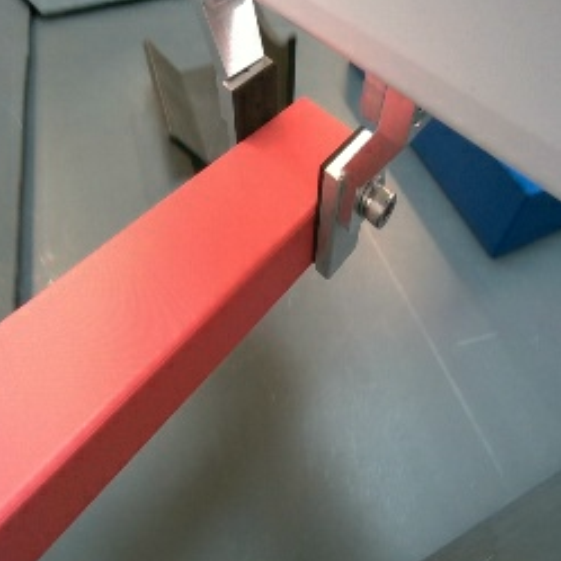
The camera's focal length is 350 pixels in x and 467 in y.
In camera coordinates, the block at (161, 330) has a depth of 101 millimeters.
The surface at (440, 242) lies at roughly 270 millimeters from the camera.
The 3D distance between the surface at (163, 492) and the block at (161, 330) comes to 116 millimeters.
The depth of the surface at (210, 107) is 333 millimeters.
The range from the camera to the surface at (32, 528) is 87 millimeters.
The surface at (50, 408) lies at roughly 89 millimeters from the camera.
